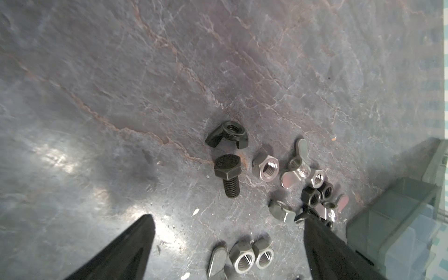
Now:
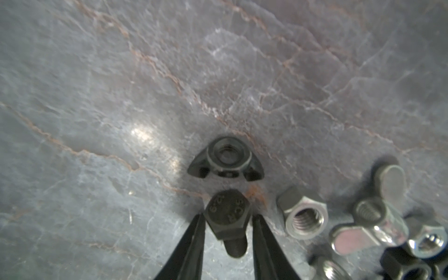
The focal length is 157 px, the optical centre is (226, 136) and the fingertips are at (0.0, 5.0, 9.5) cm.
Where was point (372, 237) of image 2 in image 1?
[297, 175]
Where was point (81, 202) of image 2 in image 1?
[112, 174]
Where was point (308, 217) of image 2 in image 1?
[270, 168]
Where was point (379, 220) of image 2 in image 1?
[299, 165]
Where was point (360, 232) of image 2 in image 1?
[292, 173]
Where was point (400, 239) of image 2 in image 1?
[307, 174]
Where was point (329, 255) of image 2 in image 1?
[278, 198]
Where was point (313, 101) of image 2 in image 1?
[269, 104]
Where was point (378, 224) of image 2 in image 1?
[299, 167]
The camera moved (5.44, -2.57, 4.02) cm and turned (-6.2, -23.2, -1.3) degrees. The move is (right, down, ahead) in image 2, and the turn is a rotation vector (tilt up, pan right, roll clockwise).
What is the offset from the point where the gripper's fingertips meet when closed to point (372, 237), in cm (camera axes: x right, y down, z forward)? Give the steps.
Same point in image 1: (297, 175)
Lens distortion: small
Without the rotation = (297, 175) rotated by (6.2, 23.2, 1.3) degrees = (393, 170)
Disparity in y = 170 - 237 = -67 px
Pixels from centre = 170 - 136 = 34 px
Depth = (focal length × move down - pixels from centre × move ahead) / disparity = (157 × (-2.57) - 34 × 4.02) / (-67) = (-403.49 - 136.68) / (-67) = -540.17 / (-67) = 8.1 cm
Right of the camera ≈ 7.6 cm
Down from the camera ≈ 4.9 cm
Offset = (right, down, depth) - fingertips = (7.6, 4.9, 8.1) - (0.0, 5.0, 9.5) = (7.6, -0.1, -1.4) cm
If I closed now, would that point be between the fingertips? no
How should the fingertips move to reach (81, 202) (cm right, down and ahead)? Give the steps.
Same point in image 1: (112, 174)
Lens distortion: small
Without the rotation = (112, 174) rotated by (6.2, 23.2, 1.3) degrees = (191, 150)
Disparity in x = 191 - 81 = 110 px
Pixels from centre = 191 - 226 = -35 px
Depth = (focal length × move right - pixels from centre × move ahead) / disparity = (157 × 5.44 - (-35) × 4.02) / 110 = (854.08 - (-140.7)) / 110 = 994.78 / 110 = 9.0 cm
Right of the camera ≈ -8.4 cm
Down from the camera ≈ 3.6 cm
Offset = (right, down, depth) - fingertips = (-8.4, 3.6, 9.0) - (0.0, 5.0, 9.5) = (-8.4, -1.4, -0.5) cm
If I closed now, would that point be between the fingertips? no
